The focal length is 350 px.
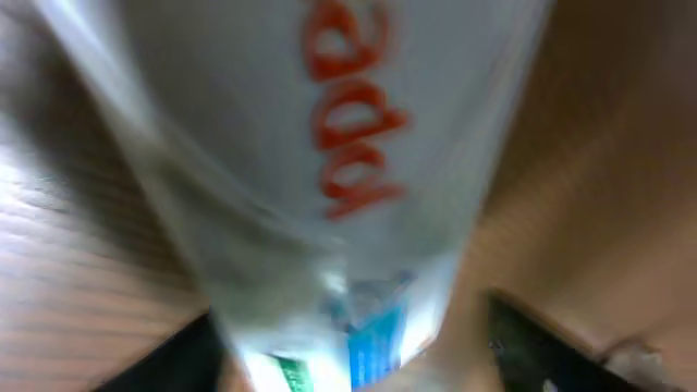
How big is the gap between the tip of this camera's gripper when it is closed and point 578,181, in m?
0.09

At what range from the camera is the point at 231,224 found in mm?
69

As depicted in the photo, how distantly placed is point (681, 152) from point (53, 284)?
203 millimetres

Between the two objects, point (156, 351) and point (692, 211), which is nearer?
point (156, 351)

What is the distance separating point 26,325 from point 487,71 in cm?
11.1

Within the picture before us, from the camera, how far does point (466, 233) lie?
0.377ft

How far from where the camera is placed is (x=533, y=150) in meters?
0.10

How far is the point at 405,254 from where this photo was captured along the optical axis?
100mm

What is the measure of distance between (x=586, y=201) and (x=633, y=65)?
0.06 m

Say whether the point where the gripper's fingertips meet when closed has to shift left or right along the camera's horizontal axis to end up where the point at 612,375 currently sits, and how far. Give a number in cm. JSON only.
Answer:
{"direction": "right", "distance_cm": 4.3}

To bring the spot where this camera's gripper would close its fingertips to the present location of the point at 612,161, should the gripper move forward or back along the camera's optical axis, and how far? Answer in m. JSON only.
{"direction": "forward", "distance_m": 0.026}

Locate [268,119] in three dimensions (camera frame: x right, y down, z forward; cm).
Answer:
(-1.3, -1.2, 5.8)

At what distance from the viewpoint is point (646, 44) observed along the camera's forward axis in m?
0.09

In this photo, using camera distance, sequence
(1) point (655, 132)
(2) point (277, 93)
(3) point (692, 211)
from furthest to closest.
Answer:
(3) point (692, 211), (1) point (655, 132), (2) point (277, 93)

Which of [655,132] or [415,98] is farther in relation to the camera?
[655,132]

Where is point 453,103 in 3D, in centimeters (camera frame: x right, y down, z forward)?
(2.2, -1.8, 7.2)

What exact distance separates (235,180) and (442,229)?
2.60 inches

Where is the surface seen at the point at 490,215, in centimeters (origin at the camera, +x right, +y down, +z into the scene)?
(4.8, 0.7, 11.6)

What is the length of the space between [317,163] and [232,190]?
0.053ft

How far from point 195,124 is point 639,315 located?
43.4 centimetres

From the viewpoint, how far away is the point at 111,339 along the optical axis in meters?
0.09

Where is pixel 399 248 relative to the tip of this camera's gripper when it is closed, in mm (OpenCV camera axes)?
(15, -20, 2)

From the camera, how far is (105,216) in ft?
0.21

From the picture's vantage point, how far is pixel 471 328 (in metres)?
0.19

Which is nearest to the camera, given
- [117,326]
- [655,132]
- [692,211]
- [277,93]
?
[277,93]

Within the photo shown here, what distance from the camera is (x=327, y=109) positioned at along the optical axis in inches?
2.39
